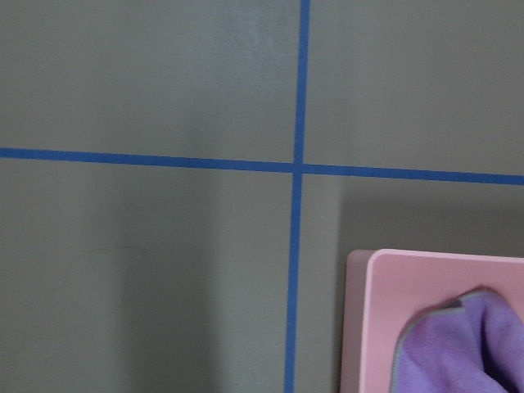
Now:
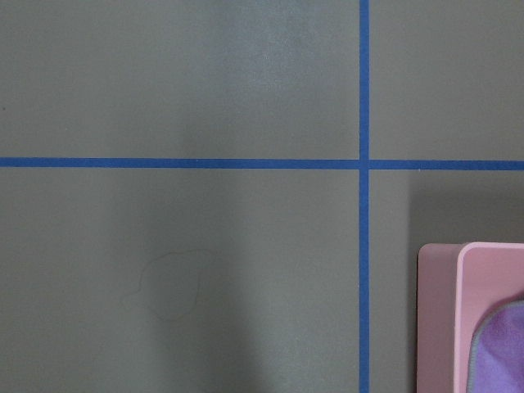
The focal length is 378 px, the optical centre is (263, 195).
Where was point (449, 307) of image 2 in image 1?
[361, 313]
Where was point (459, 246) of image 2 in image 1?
[372, 252]
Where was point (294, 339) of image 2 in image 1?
[220, 340]
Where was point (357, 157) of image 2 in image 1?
[291, 161]
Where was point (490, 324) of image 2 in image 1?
[413, 331]
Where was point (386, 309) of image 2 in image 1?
[313, 313]
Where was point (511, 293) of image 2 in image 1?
[435, 301]
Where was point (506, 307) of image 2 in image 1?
[429, 315]
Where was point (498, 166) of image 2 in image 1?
[428, 176]
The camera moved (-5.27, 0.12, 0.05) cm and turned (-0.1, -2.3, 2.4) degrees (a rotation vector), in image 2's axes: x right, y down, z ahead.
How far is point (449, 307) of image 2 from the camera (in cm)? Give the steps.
Same point in image 1: (361, 313)
Lens distortion: small
Without the rotation = (361, 313) rotated by (0.1, 2.3, -2.4) degrees = (382, 309)
Parallax in x = 382 - 449 = -67 px
Pixels from centre = 382 - 263 = 119 px
Depth = (focal length × move right - pixels from centre × move ahead) / parallax = (378 × (-5.27) - 119 × 0.05) / (-67) = (-1992.06 - 5.95) / (-67) = -1998.01 / (-67) = 29.8 cm
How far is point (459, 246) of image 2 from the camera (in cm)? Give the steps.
Same point in image 1: (372, 252)
Lens distortion: small
Without the rotation = (372, 252) rotated by (0.1, 2.3, -2.4) degrees = (391, 247)
Parallax in x = 391 - 459 = -68 px
Pixels from centre = 391 - 263 = 128 px
Depth = (focal length × move right - pixels from centre × move ahead) / parallax = (378 × (-5.27) - 128 × 0.05) / (-68) = (-1992.06 - 6.4) / (-68) = -1998.46 / (-68) = 29.4 cm
